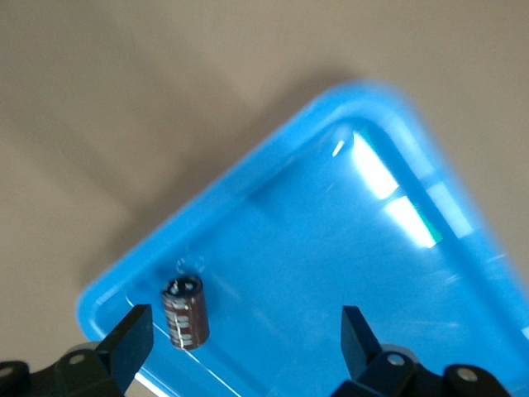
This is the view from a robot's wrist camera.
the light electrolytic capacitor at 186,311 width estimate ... 1.0 in
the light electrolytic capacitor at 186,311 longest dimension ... 2.0 in
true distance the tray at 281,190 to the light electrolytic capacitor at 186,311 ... 3.9 in
